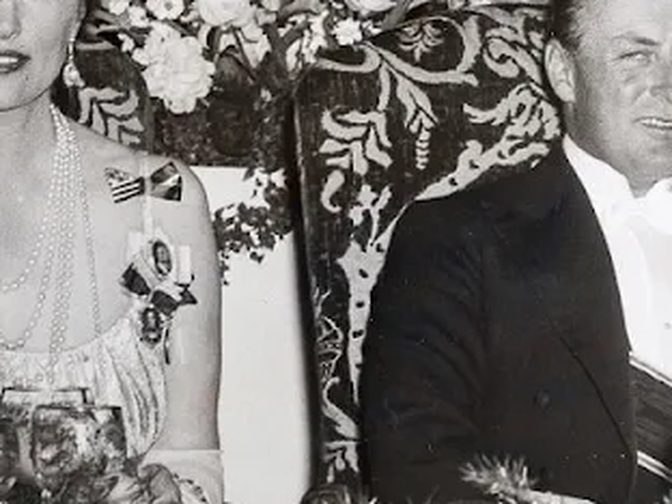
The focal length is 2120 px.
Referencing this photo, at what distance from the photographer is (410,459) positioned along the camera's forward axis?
2959mm

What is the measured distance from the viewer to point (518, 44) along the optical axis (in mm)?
3187

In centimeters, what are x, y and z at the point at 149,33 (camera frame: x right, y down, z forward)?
(-28, -33, 316)

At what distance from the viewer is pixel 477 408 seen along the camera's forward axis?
2.98 meters

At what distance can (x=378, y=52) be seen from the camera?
3193 millimetres

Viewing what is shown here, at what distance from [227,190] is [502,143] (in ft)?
1.39

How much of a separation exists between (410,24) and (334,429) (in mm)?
632

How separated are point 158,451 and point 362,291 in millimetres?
401

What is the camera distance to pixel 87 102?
3.05 meters

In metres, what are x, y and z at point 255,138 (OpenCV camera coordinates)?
(-0.12, -0.17, 3.25)

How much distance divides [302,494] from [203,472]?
25cm

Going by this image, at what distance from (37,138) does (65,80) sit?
9cm

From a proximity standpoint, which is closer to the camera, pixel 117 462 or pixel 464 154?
pixel 117 462

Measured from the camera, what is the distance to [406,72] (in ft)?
10.4

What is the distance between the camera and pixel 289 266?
10.6 feet

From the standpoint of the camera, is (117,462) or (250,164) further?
(250,164)

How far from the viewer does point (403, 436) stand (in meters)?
2.97

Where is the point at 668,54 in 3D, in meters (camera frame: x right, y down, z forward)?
(0.48, -0.28, 3.03)

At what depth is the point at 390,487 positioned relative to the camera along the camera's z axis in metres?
2.97

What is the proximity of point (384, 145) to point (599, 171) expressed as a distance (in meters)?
0.32
